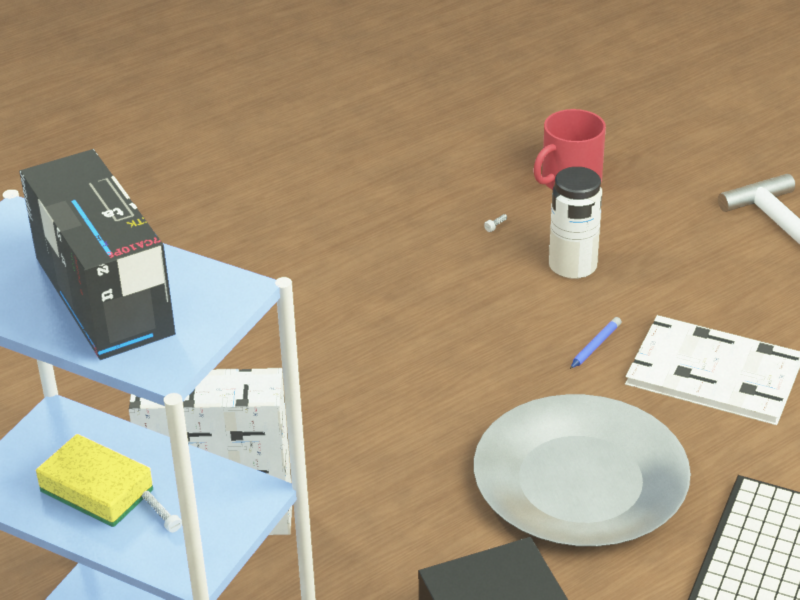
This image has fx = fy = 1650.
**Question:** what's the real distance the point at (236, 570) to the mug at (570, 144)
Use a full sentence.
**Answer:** The segment joining the point at (236, 570) and the mug at (570, 144) has a length of 1.01m.

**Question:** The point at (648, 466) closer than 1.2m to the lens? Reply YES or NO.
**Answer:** NO

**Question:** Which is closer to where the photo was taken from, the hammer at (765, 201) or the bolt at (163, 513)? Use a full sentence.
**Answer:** Of the hammer at (765, 201) and the bolt at (163, 513), the one in front from the camera's view is the bolt.

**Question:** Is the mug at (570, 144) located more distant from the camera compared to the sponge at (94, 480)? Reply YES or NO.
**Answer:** YES

